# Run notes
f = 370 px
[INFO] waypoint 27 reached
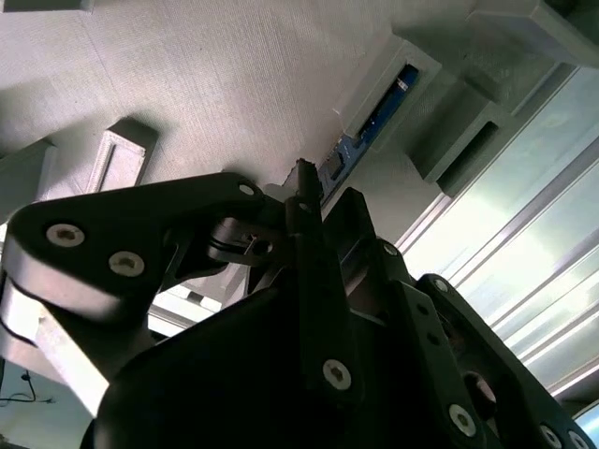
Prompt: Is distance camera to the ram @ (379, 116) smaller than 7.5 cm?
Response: no

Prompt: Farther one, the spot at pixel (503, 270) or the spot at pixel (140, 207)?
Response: the spot at pixel (503, 270)

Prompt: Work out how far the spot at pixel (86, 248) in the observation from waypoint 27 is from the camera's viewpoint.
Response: 7.1 cm

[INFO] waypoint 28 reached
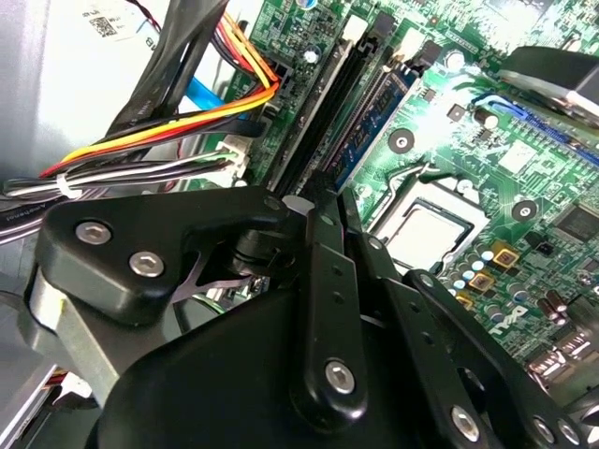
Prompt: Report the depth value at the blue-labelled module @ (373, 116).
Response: 15.2 cm

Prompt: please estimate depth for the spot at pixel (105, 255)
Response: 7.2 cm

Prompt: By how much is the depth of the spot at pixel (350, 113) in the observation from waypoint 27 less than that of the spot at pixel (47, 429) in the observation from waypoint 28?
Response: 7.7 cm

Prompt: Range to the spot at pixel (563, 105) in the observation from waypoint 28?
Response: 10.6 cm

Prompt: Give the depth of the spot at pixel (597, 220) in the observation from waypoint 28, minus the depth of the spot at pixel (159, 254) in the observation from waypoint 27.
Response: 10.6 cm

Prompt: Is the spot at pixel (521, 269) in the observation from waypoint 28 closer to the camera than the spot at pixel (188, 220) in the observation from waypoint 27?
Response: no

